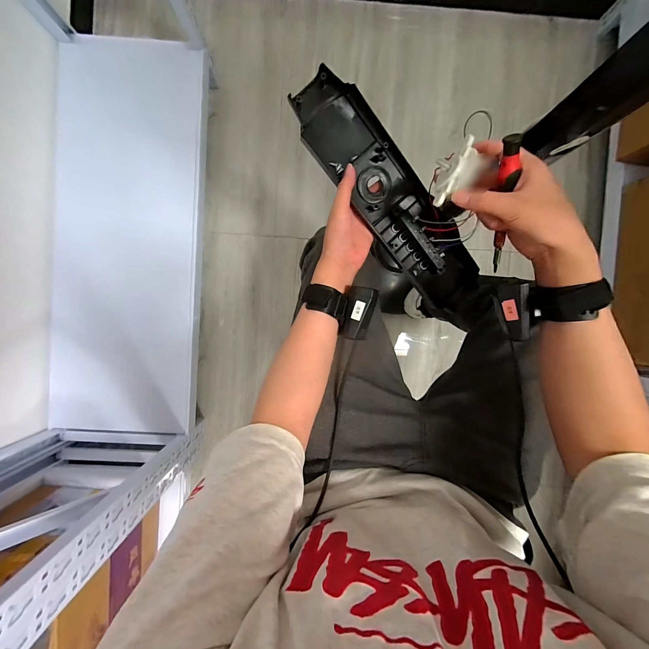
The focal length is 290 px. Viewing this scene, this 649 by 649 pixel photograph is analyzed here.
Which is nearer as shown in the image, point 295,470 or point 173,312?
point 295,470

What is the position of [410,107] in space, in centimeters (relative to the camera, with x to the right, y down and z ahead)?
(29.2, -73.5, 97.8)

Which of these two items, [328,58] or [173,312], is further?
[328,58]

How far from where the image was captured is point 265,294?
967mm

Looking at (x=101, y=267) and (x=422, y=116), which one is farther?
(x=422, y=116)

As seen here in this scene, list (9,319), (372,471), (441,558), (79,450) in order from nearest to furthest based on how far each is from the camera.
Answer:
(441,558) < (372,471) < (9,319) < (79,450)

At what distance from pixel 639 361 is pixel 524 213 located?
2.750ft

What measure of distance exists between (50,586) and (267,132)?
1139 mm

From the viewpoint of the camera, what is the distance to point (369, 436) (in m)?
0.41

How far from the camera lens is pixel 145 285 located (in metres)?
0.83

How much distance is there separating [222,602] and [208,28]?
1.46 metres

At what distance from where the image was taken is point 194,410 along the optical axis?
86.3cm

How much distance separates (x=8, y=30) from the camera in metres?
0.74

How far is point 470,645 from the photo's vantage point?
203 mm

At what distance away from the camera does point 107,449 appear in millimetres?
925

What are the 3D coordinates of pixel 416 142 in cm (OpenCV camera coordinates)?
(30.9, -61.0, 96.8)

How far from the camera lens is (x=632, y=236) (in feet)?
2.67

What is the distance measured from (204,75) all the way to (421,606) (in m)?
1.20

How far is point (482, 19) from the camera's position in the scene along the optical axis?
935 mm

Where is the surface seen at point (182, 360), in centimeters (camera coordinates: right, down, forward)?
(-40.7, 10.4, 82.7)

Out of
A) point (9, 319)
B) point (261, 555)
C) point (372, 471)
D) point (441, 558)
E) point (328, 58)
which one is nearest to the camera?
point (261, 555)

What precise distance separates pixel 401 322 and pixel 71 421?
1.06m

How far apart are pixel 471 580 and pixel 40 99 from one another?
142.5 centimetres
